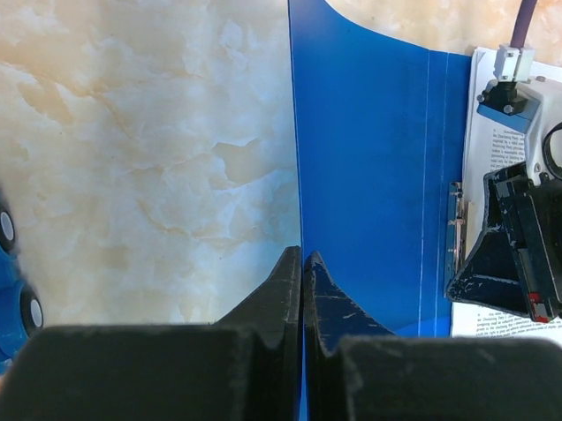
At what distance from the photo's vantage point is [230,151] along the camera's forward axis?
0.813 feet

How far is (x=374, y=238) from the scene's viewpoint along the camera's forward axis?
0.29 metres

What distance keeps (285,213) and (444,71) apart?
0.18 meters

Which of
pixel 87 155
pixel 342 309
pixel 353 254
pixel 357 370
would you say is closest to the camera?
pixel 357 370

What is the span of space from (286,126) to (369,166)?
7.2cm

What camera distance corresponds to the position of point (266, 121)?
0.834 ft

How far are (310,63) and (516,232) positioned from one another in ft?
0.57

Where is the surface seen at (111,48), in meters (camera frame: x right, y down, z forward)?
(-0.095, -0.092, 0.219)

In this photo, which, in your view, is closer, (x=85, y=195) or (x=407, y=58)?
(x=85, y=195)

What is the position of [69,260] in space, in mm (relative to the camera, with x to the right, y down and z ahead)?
(-119, 28, 221)

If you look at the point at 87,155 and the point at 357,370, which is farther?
the point at 87,155

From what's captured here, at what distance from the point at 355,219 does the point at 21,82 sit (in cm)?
22.0

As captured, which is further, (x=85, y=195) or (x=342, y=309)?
(x=85, y=195)

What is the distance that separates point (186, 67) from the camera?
0.23 m

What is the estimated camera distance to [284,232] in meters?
0.27

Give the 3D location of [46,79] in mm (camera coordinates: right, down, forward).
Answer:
(-125, -70, 210)

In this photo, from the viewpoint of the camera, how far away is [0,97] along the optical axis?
0.20m

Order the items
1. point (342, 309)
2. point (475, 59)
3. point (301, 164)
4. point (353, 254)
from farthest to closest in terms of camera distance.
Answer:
point (475, 59), point (353, 254), point (301, 164), point (342, 309)

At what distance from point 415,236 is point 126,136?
22.6cm

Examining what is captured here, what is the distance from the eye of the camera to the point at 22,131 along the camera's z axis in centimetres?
20.8

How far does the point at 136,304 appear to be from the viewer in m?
0.24

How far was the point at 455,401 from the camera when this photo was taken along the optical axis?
0.03 metres

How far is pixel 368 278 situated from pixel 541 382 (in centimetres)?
27.2
